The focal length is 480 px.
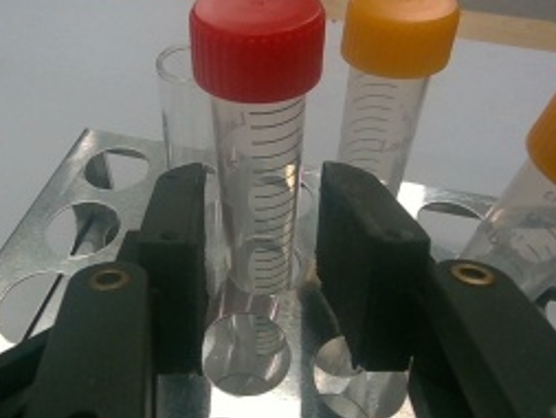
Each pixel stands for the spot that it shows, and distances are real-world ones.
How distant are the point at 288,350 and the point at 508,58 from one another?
324mm

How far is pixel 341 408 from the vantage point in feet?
0.30

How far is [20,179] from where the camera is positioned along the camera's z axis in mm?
226

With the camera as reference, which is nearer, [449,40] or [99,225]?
[449,40]

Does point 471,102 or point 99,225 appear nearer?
point 99,225

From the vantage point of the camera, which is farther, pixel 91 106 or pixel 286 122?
pixel 91 106

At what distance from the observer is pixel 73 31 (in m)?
0.33

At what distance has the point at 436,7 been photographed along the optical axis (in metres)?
0.09

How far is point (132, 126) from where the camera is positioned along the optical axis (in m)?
0.26

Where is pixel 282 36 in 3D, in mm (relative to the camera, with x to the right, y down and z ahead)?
(0, -24, 67)

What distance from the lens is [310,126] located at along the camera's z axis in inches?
10.87

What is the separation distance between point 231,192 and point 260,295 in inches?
1.09

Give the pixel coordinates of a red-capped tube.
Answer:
[260, 111]

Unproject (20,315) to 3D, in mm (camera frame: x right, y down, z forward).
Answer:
(-100, 42, 176)

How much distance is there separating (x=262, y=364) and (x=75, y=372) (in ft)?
0.17

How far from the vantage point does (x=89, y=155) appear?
5.34 inches

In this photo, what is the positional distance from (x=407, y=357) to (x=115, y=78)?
0.27m

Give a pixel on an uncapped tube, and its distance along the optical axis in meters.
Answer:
(179, 100), 0.104 meters

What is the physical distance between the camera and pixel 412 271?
0.252ft

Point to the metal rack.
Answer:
(49, 232)
